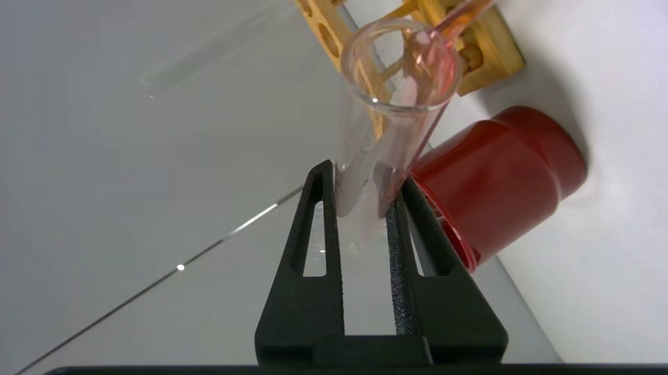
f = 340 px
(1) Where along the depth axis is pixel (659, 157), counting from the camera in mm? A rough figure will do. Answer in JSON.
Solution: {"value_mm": 153}
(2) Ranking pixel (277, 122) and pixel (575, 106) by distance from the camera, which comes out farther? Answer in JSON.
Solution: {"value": "pixel (277, 122)"}
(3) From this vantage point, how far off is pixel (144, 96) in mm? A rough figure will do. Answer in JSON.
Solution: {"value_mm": 393}
